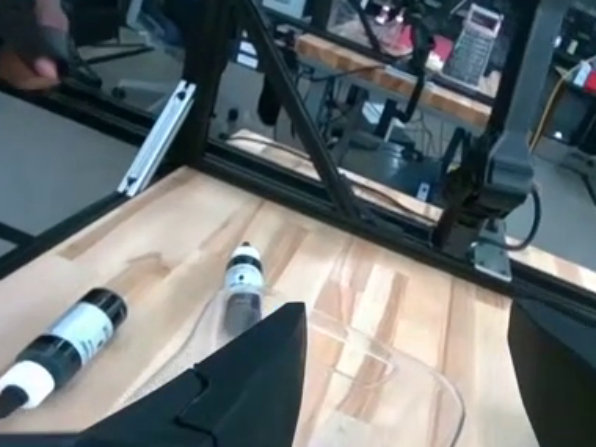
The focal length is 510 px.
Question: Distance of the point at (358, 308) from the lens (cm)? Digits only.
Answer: 52.4

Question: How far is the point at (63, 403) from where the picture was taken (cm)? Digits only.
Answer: 35.5

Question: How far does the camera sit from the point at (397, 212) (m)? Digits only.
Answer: 0.693

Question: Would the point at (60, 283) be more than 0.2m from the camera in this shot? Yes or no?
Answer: yes

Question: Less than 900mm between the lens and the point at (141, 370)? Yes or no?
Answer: yes

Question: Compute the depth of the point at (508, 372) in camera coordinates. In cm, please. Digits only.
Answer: 49.2

